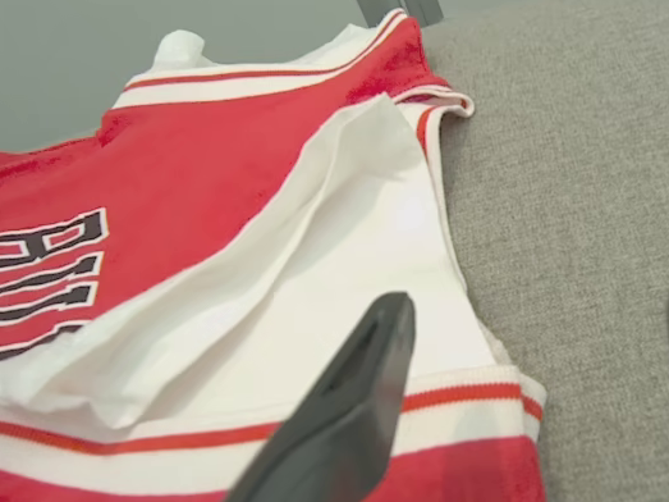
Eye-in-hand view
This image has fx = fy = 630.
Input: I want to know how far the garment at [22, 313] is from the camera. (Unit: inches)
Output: about 9.9 inches
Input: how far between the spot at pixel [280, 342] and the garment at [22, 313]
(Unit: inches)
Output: about 4.5 inches
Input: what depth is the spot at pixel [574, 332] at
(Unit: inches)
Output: about 5.9 inches
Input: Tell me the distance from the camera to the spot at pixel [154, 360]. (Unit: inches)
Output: about 7.2 inches
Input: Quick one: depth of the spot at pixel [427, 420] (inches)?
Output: about 5.1 inches
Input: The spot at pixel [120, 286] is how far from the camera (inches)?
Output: about 9.5 inches
